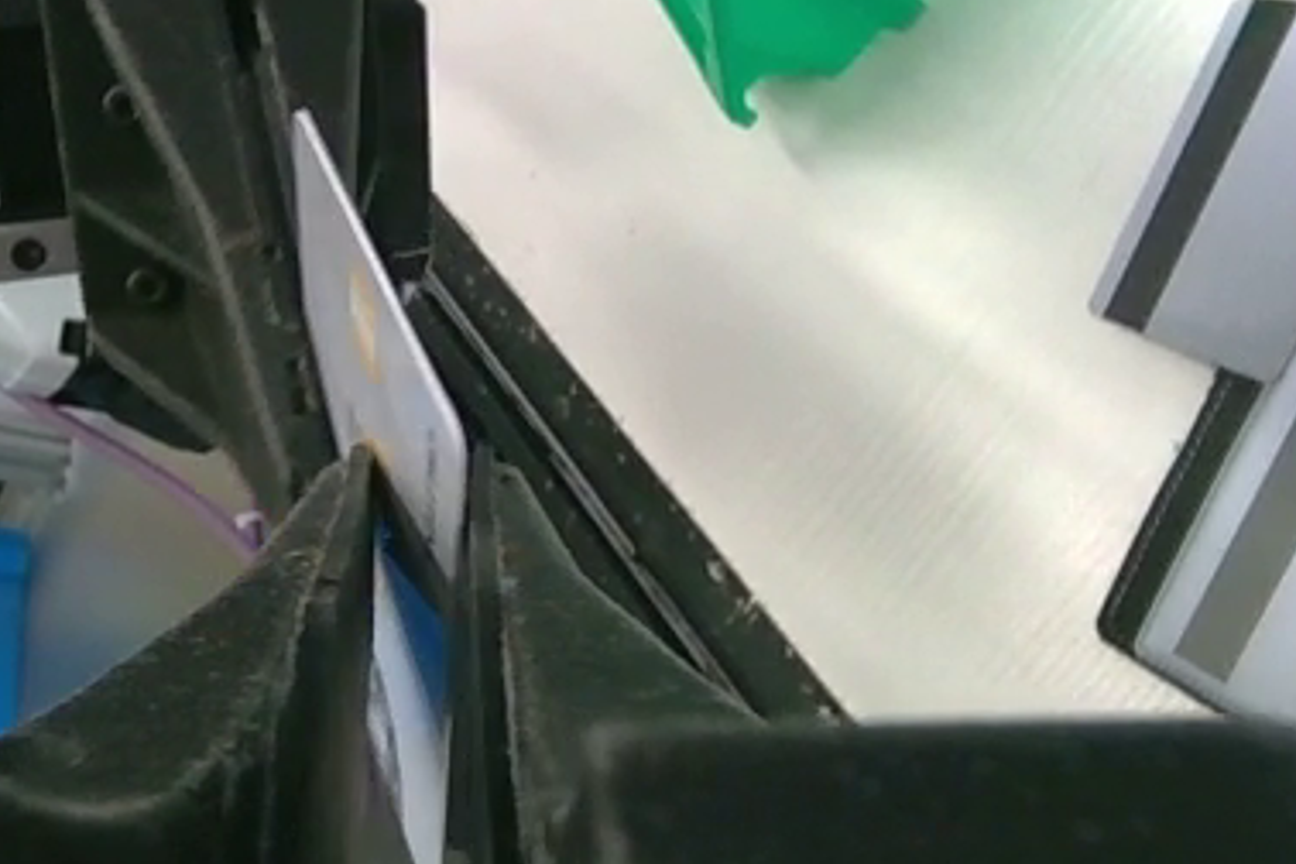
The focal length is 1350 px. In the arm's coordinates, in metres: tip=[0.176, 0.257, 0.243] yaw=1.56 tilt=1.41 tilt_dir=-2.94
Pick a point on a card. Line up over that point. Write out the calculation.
Card: pixel (389, 402)
Going straight down, the gripper lands at: (1290, 678)
Offset right in the image ≈ 0.003 m
Offset up in the image ≈ 0.007 m
Image right, in the arm's axes = (cos(yaw), sin(yaw)) = (cos(1.56), sin(1.56)) = (0.011, 1.000)
Image up, in the arm's axes = (-sin(yaw), cos(yaw)) = (-1.000, 0.011)
Move = offset right × image right + offset up × image up = 0.003 × (0.011, 1.000) + 0.007 × (-1.000, 0.011) = (-0.007, 0.003) m
Target = tip + move = (0.176, 0.257) + (-0.007, 0.003) = (0.169, 0.260) m
Length of the move = √((-0.007)² + 0.003²) = 0.008 m
Lined up before the move (within 0.02 m)? 0.008 < 0.02, so yes
